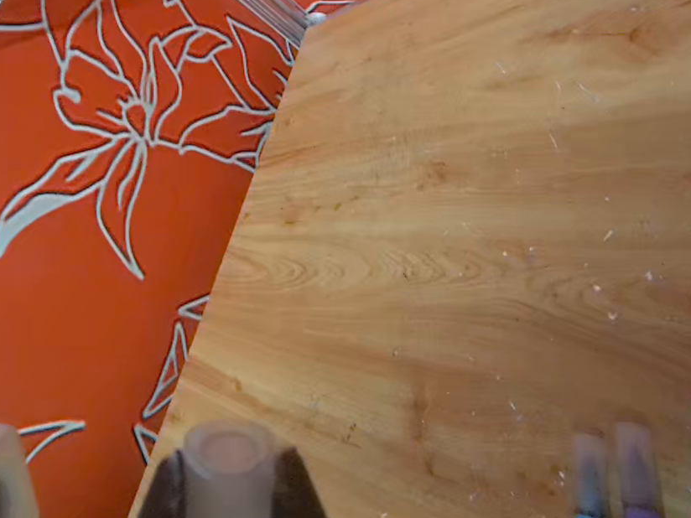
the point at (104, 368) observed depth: 62.8 cm
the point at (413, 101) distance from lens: 54.8 cm
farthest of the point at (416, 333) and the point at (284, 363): the point at (284, 363)
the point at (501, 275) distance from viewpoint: 41.7 cm
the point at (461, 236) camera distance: 45.2 cm
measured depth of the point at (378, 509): 41.6 cm
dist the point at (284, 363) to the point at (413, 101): 25.9 cm
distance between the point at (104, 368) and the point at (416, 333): 37.7 cm
